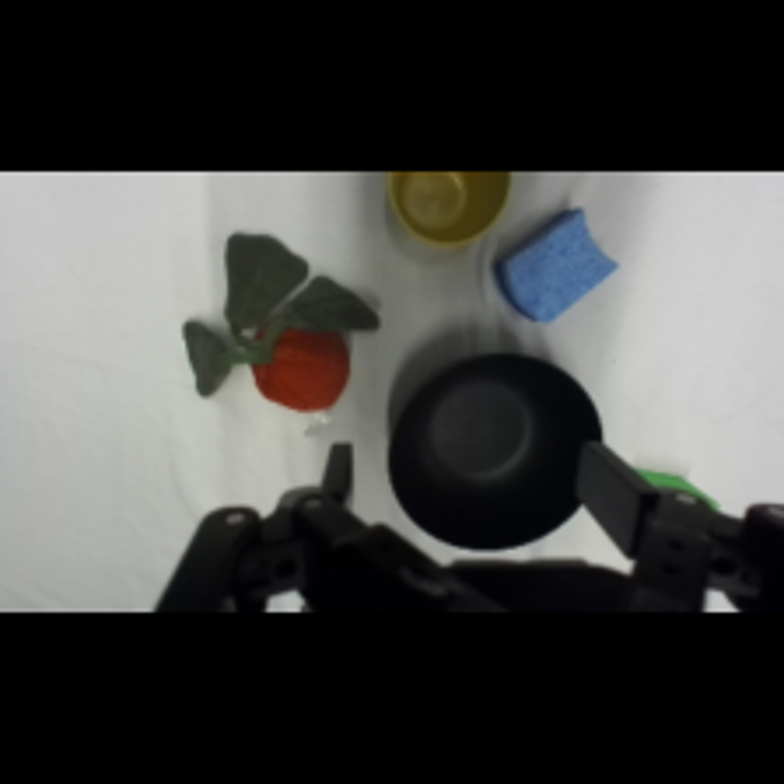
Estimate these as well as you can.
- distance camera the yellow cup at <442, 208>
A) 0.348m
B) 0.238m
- A) 0.348m
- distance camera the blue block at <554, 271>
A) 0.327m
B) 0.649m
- A) 0.327m
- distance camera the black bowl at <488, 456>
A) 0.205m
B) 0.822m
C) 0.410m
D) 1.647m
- C) 0.410m
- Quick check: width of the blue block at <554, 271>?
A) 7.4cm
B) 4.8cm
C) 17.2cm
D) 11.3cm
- A) 7.4cm
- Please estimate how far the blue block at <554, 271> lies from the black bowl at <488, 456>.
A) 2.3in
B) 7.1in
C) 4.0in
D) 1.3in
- B) 7.1in
